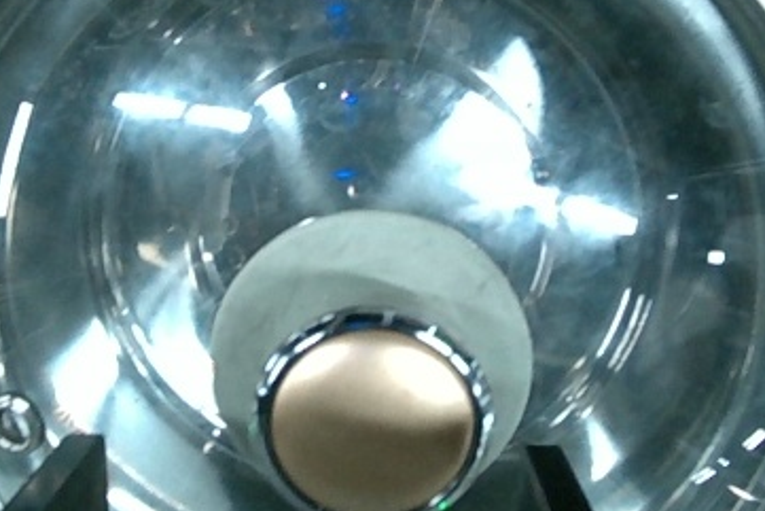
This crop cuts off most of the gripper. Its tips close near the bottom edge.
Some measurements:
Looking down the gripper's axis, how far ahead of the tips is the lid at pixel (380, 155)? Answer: about 66 millimeters
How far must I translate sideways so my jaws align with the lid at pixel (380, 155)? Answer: 14 millimeters right
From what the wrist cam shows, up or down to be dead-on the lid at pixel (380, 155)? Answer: up
